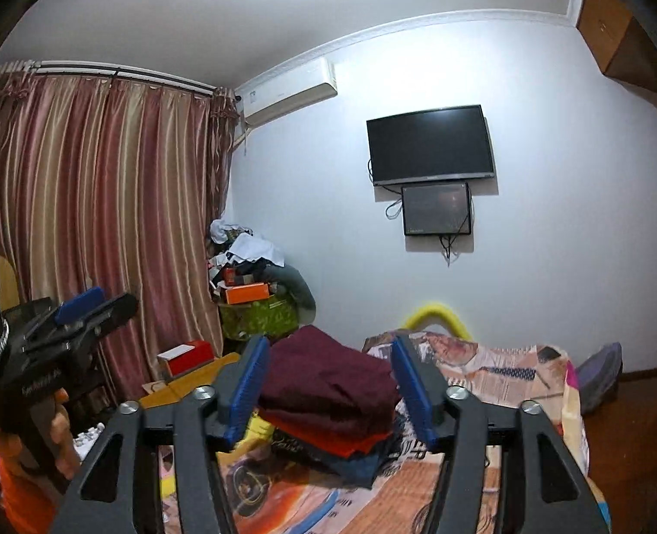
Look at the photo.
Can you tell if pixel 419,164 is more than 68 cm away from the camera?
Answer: yep
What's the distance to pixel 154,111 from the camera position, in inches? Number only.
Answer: 56.8
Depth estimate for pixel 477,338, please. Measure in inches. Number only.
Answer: 54.2
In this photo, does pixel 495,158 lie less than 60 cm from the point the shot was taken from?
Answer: nope
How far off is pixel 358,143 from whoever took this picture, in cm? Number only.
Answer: 158.4
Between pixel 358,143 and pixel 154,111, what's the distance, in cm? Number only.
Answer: 156.3
